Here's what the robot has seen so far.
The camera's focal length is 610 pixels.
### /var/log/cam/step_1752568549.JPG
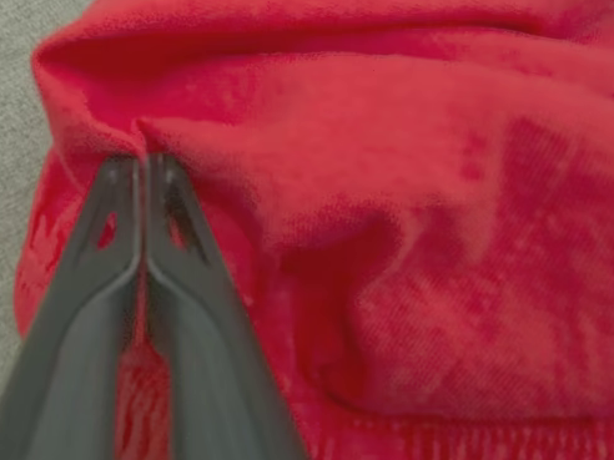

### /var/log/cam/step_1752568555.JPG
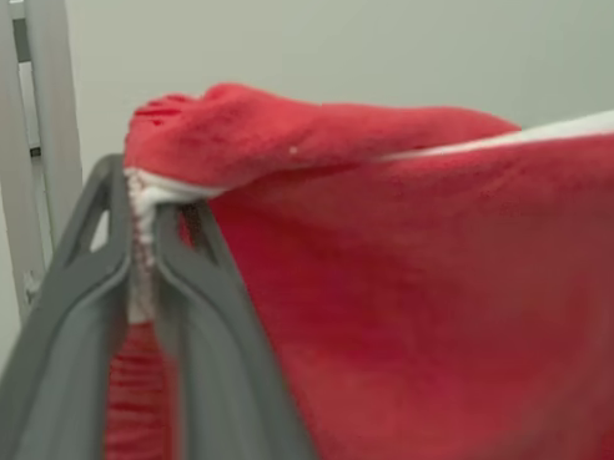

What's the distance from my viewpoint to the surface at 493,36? 89.0cm
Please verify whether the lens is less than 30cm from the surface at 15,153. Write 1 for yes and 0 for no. 0
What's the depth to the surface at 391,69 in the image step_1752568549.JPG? 9.4cm
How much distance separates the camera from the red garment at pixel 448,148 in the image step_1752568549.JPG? 8.9cm
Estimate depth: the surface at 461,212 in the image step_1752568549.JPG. 8.8cm
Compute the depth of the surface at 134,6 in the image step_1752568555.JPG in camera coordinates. 54.5cm
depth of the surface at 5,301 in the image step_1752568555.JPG 55.0cm
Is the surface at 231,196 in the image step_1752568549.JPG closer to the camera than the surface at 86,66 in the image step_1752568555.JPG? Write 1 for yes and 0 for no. 1
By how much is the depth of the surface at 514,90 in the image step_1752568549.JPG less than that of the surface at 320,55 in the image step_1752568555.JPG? 61.7cm
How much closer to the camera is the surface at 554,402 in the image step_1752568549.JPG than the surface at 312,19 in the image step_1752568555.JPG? 59.3cm
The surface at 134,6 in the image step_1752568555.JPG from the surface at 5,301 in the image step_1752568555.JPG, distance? 31.3cm
